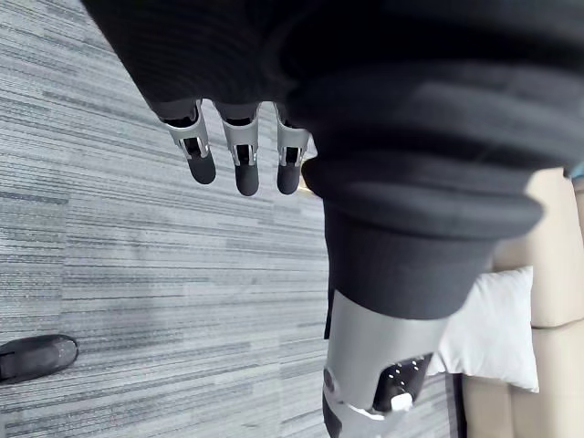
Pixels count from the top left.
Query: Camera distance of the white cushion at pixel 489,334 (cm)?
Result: 97.2
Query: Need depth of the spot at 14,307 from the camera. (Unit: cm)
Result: 44.8
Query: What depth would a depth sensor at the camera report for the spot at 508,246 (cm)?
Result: 108.7
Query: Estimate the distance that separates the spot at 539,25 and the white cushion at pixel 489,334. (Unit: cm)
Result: 119.8
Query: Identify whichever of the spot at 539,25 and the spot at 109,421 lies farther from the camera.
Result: spot at 109,421
